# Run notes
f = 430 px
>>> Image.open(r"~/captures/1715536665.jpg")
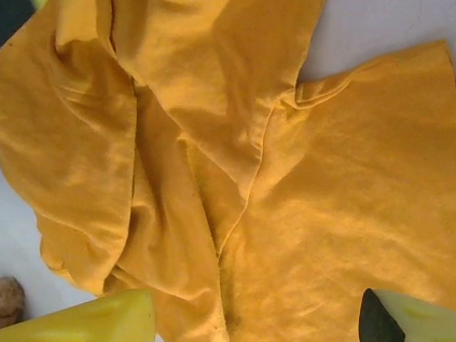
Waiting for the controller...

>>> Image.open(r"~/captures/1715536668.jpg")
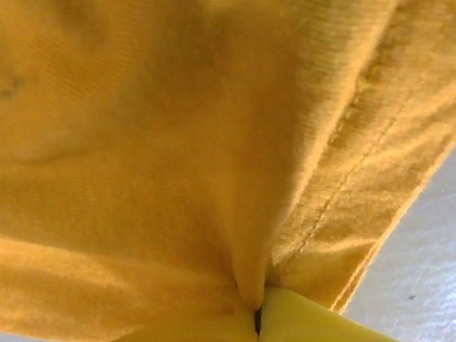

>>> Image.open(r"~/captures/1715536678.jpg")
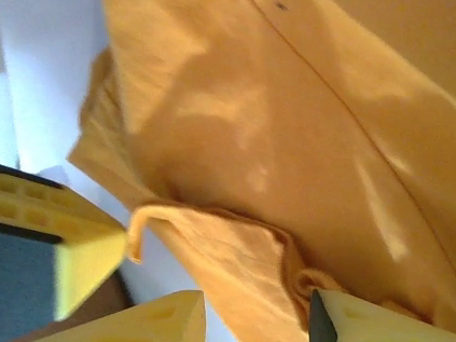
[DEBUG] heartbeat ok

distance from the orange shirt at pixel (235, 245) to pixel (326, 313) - 7.8 cm.
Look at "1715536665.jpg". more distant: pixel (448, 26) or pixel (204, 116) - Pixel (204, 116).
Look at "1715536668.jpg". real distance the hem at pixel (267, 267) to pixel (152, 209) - 2.5 cm.
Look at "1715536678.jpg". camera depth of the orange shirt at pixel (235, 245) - 15.4 cm.
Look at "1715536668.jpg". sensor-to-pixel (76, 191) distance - 8.2 cm.
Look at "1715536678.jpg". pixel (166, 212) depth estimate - 17.3 cm.
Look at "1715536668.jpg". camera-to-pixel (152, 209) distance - 8.4 cm.
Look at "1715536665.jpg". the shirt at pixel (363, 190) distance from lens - 21.0 cm.
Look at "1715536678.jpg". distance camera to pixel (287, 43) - 12.2 cm.
